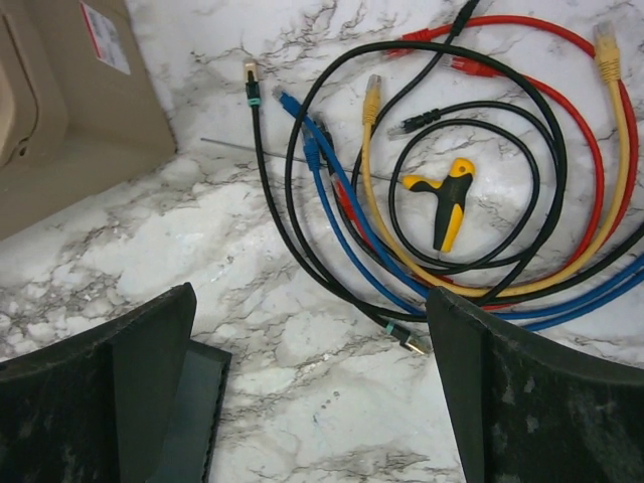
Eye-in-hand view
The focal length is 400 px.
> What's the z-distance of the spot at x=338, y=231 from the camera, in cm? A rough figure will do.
The spot at x=338, y=231 sits 35 cm from the camera.
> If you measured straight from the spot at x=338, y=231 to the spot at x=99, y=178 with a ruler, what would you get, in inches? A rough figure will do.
The 3D distance between the spot at x=338, y=231 and the spot at x=99, y=178 comes to 9 in.
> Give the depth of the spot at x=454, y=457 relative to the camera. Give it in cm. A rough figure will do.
Along the camera's viewing axis, the spot at x=454, y=457 is 35 cm out.
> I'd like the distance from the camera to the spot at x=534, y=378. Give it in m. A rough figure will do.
In camera coordinates, the spot at x=534, y=378 has a depth of 0.07 m.
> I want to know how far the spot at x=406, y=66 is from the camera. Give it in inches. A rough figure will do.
Along the camera's viewing axis, the spot at x=406, y=66 is 13 in out.
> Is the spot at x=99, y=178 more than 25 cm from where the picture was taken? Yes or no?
Yes
